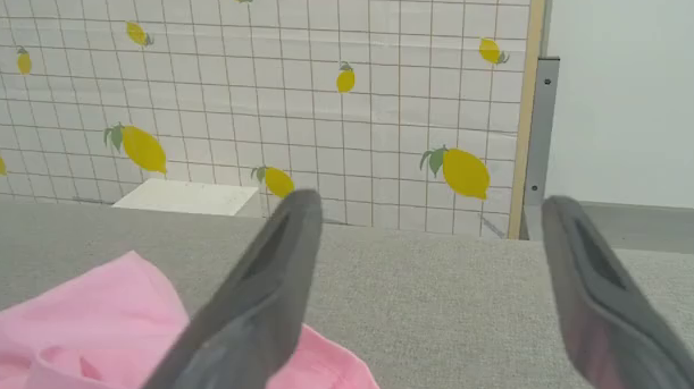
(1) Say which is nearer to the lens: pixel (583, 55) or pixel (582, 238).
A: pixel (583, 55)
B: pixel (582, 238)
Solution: B
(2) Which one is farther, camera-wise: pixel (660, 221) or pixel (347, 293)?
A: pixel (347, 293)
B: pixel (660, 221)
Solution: B
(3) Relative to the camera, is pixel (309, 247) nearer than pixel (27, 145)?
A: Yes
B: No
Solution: A
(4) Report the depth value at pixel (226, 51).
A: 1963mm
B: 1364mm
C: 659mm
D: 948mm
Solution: D
